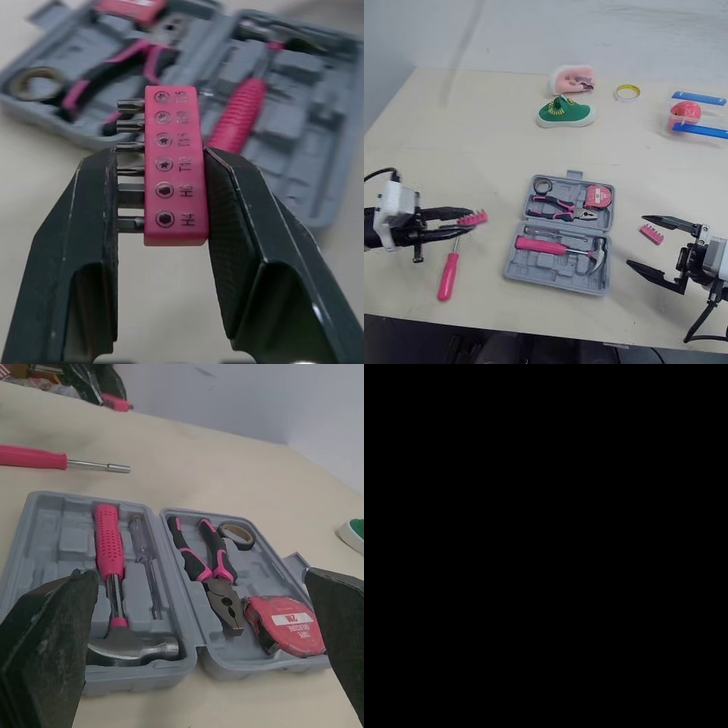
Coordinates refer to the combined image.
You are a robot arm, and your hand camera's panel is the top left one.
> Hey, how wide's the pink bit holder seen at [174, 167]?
1.6 cm
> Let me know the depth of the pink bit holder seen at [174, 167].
9.1 cm
